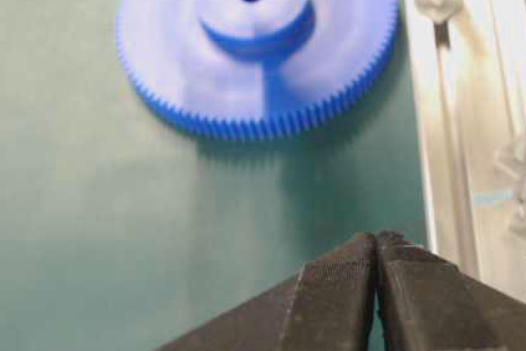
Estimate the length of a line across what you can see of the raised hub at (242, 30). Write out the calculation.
Real size ~ 14.6 cm
Edge pixels: (116, 30), (393, 30)
Size in the image = 393 - 116 = 277 px
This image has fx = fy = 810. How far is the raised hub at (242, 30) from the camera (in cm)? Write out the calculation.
Distance from the camera = focal length * real size / size in the image = 810 * 14.6 / 277 = 42.7 cm
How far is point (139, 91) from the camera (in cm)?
40.8
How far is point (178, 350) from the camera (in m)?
0.10
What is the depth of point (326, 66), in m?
0.40
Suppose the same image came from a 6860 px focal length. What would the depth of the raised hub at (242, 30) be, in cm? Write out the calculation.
Distance from the camera = focal length * real size / size in the image = 6860 * 14.6 / 277 = 361.6 cm
